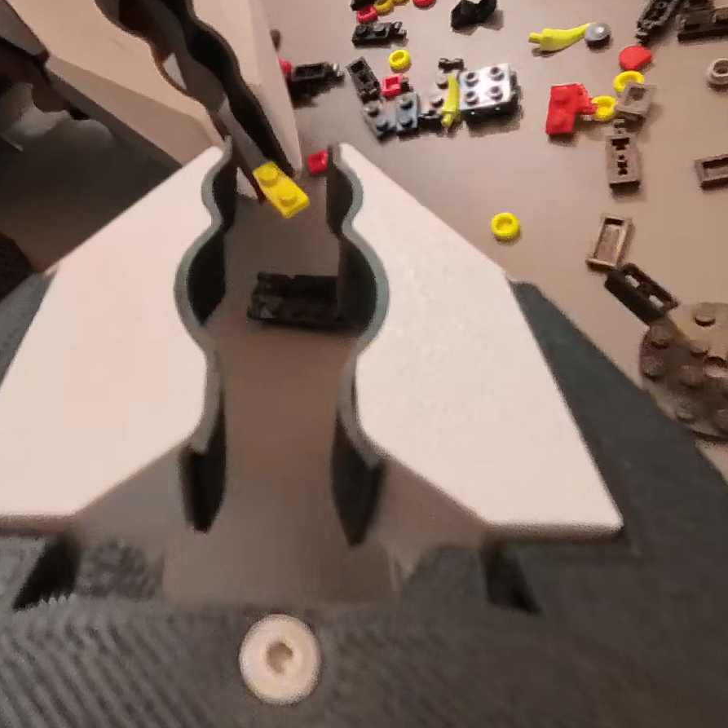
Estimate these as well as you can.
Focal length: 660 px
The distance from the camera to the black round plate at (722,368) is 6.7 in.
The yellow plate at (282,187) has a depth from the camera of 6.3 in.
Between point (506,380) and point (637,706), the one lying at greater depth is point (506,380).
As for point (693,30) and point (459,434), the farther away is point (693,30).
The distance between the lens and point (492,289) is 3.7 in.
Along the camera's viewing axis, point (171,514) is 3.0 in out.
In camera coordinates, point (275,223) has a depth of 9.3 in.
